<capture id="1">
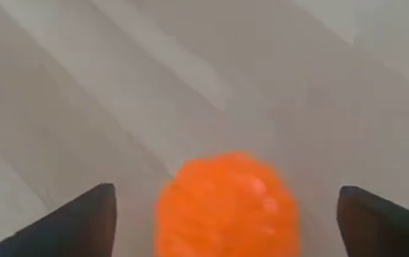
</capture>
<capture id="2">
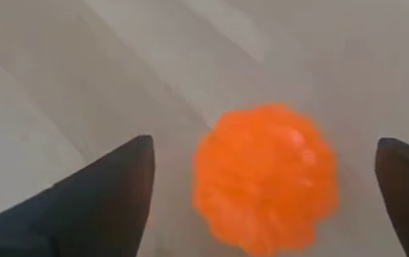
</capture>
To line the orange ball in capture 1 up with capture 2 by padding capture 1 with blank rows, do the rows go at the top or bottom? bottom
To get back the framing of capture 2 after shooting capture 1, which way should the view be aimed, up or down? down
